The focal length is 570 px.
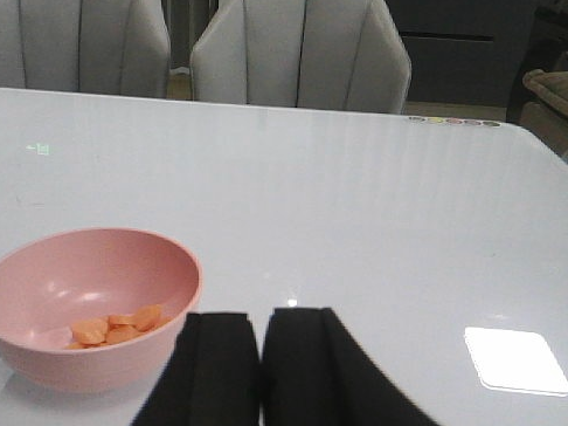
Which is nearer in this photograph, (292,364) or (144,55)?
(292,364)

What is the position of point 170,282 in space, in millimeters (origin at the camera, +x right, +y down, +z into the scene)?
(-81, 50, 407)

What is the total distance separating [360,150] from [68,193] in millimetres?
378

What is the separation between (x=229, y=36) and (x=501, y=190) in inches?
30.68

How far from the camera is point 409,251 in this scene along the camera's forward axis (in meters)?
0.54

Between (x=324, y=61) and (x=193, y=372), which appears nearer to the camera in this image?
(x=193, y=372)

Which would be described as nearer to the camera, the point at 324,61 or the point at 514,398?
the point at 514,398

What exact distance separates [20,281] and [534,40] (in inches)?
83.82

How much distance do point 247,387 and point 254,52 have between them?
1273 mm

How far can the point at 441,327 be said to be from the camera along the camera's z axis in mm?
442

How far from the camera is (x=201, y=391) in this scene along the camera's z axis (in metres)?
0.09

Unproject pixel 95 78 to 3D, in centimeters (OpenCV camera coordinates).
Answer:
(-45.8, -32.5, 136.6)

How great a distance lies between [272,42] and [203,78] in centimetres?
19.2

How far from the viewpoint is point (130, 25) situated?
129.4 cm

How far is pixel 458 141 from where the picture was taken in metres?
0.82

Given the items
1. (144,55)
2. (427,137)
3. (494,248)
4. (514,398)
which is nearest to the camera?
(514,398)

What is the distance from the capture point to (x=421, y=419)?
3.34 inches

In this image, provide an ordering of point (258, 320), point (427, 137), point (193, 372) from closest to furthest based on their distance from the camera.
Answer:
point (193, 372) → point (258, 320) → point (427, 137)

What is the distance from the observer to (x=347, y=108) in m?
1.31

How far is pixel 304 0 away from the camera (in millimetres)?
1317

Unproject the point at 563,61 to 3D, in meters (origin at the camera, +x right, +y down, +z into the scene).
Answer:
(0.881, -0.480, 1.883)

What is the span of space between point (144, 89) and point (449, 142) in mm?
742

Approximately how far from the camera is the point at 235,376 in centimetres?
9.7
